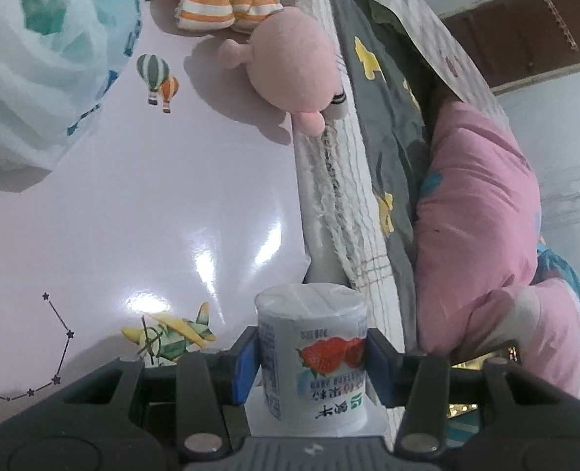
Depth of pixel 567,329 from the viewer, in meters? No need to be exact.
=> Maybe 0.37 meters.
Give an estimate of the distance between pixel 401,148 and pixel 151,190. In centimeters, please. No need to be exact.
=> I'd say 40 centimeters.
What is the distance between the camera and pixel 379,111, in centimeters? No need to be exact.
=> I'd estimate 49 centimeters.
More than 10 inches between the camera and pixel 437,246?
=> yep
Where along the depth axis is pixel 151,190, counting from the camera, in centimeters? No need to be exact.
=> About 24 centimeters.
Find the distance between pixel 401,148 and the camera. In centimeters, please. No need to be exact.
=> Depth: 53 centimeters.
